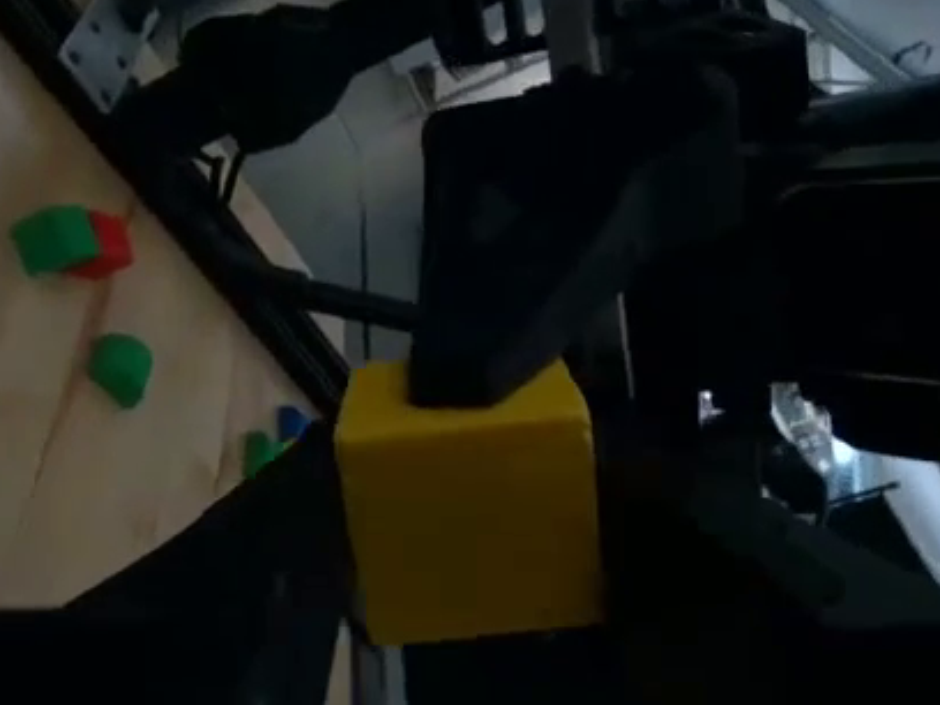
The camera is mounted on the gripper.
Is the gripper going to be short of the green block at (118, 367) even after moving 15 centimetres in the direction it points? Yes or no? yes
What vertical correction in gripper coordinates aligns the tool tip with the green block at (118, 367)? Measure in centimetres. down 11.3 centimetres
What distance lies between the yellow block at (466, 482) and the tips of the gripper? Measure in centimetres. 2.0 centimetres
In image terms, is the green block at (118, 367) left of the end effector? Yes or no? yes
